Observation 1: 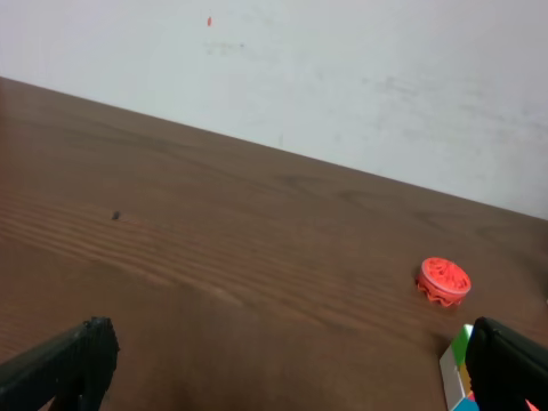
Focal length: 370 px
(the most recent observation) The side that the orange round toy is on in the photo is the right.
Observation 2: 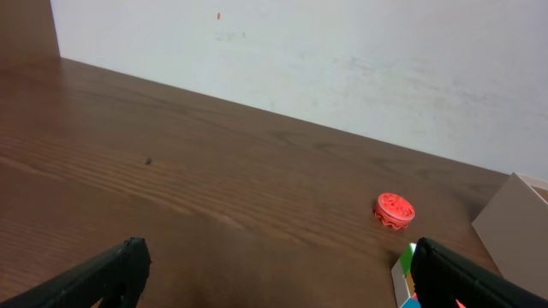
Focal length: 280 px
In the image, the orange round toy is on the right.
